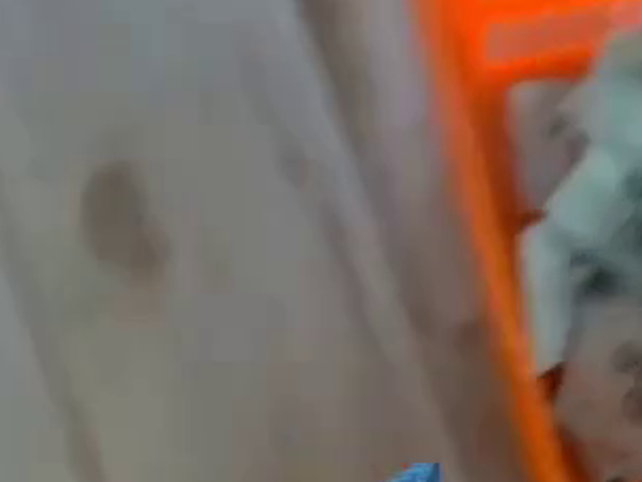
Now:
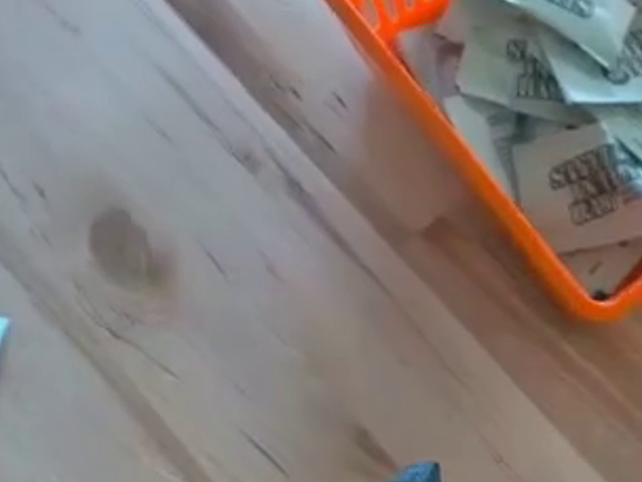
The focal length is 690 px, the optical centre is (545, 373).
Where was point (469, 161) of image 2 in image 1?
[513, 349]
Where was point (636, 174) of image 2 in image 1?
out of view
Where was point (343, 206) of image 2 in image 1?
[376, 261]
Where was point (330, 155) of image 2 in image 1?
[385, 194]
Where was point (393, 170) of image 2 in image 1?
[449, 240]
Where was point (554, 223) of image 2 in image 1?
[600, 401]
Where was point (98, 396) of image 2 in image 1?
[29, 378]
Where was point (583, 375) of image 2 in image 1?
out of view
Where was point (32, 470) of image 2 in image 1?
out of view
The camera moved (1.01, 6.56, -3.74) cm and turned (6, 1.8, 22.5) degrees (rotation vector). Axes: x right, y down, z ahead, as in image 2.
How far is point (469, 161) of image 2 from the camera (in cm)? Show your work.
Match in image 1: (513, 349)
Lens distortion: small
With the camera's turn undone = (513, 349) rotated by (-6, -1.8, -22.5) degrees = (499, 438)
Shift in y = 438 - 161 = 277 px
Pixels from centre = 438 - 373 = 65 px
Depth = (focal length * move down - pixels from centre * move ahead) / shift = (690 * 6.56 - 65 * (-3.74)) / 277 = (4526.4 - (-243.1)) / 277 = 4769.5 / 277 = 17.2 cm
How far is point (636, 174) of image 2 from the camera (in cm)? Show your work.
Match in image 1: out of view, so can't triangulate
Depth by eye: about 19.6 cm
